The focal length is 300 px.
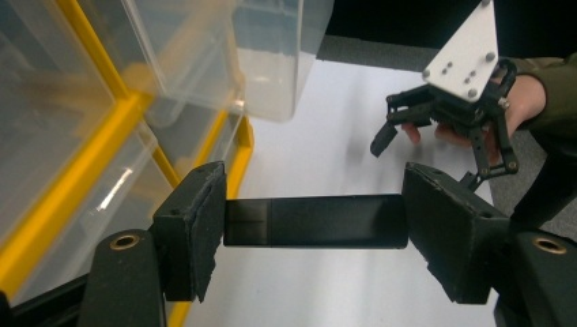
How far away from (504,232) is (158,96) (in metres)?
0.168

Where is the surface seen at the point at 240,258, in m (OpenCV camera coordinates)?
(-0.052, 0.105, 0.324)

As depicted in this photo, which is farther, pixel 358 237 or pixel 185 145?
pixel 185 145

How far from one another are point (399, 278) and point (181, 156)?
0.252 metres

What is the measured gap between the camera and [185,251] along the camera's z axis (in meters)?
0.065

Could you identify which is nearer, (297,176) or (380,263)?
(380,263)

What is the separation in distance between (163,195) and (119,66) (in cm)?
9.6

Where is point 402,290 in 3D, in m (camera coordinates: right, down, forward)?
(0.119, 0.133, 0.304)

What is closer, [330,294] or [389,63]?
[330,294]

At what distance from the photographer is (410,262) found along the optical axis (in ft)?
1.052

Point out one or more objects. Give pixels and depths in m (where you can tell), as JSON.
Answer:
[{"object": "clear drawers", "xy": [204, 61]}, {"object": "black bar", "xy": [316, 221], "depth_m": 0.085}]

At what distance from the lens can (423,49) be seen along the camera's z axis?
4.733 ft

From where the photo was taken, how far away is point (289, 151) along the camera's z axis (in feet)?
1.337

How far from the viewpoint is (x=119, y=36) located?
0.144 meters

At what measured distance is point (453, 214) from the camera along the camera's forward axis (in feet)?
0.218

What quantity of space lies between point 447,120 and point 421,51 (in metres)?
1.324

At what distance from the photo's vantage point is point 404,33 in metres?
1.384

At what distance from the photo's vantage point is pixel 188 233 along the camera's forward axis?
0.064 metres
